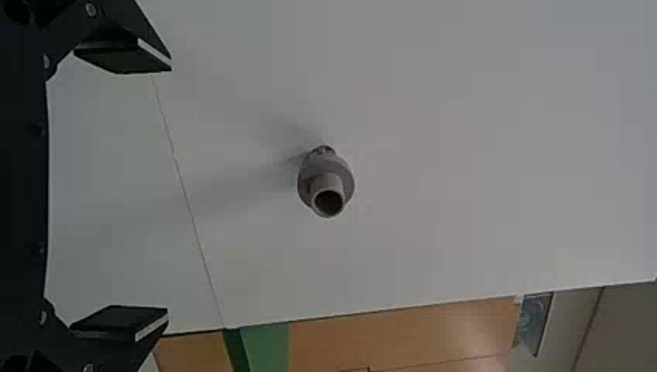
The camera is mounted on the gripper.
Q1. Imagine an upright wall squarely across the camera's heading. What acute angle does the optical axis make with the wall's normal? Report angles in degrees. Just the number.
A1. 64

